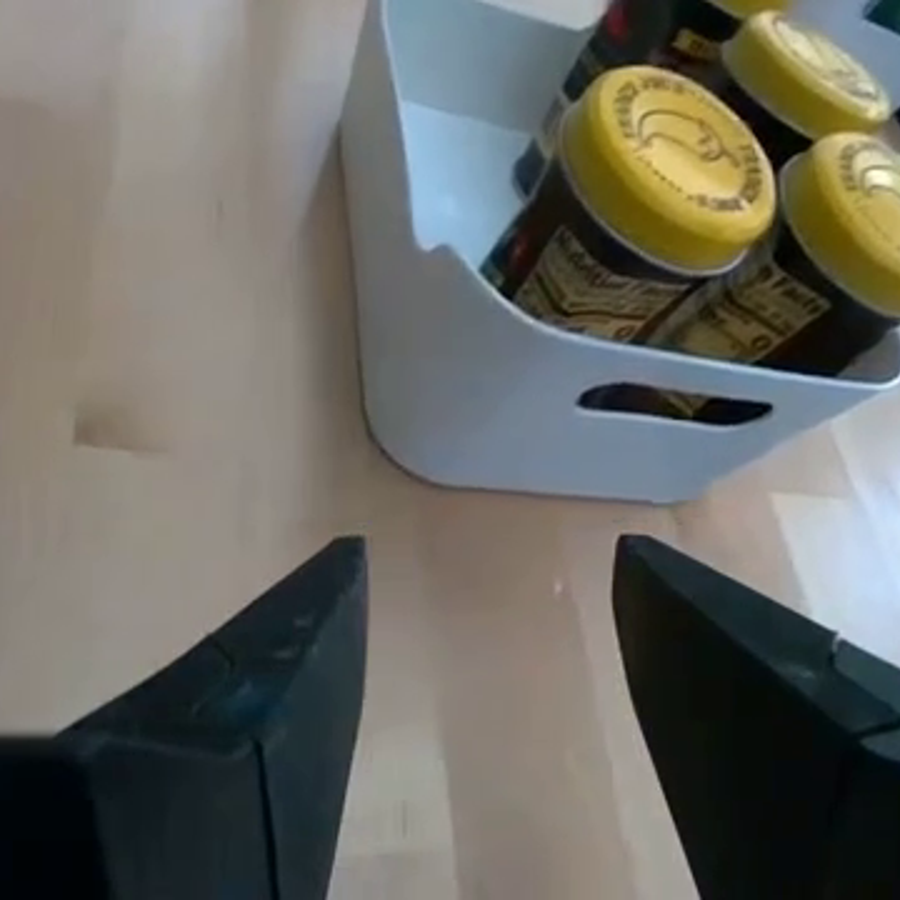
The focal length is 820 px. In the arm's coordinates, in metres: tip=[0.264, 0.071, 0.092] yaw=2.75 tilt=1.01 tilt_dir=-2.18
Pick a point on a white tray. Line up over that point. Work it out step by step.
White tray: at (476, 373)
Where the gripper would land: (321, 769)
Offset right in the picture ≈ 0.018 m
Offset up in the picture ≈ 0.077 m
Picture right, in the arm's axes = (cos(yaw), sin(yaw)) = (cos(2.75), sin(2.75)) = (-0.924, 0.382)
Picture up, in the arm's axes = (-sin(yaw), cos(yaw)) = (-0.382, -0.924)
Move = offset right · picture right + offset up · picture up = 0.018 · (-0.924, 0.382) + 0.077 · (-0.382, -0.924) = (-0.046, -0.064) m
New position = tip + move = (0.264, 0.071) + (-0.046, -0.064) = (0.218, 0.007) m
Length of the move = √((-0.046)² + (-0.064)²) = 0.079 m
Already lined up (within 0.02 m)? 0.079 ≥ 0.02, so no
